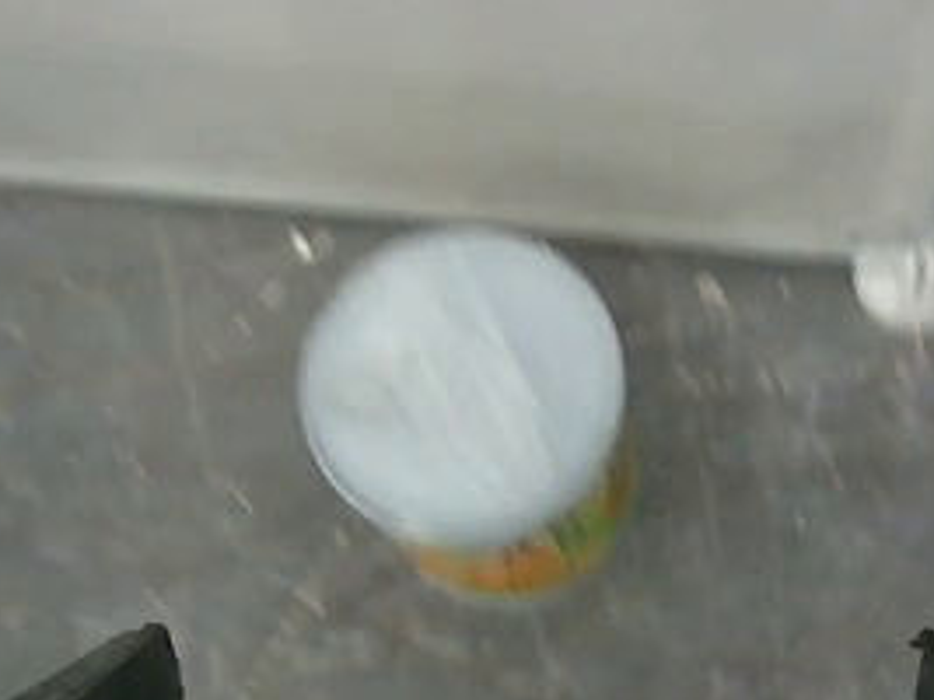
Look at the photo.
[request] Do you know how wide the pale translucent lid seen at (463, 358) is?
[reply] Probably around 3.0 inches.
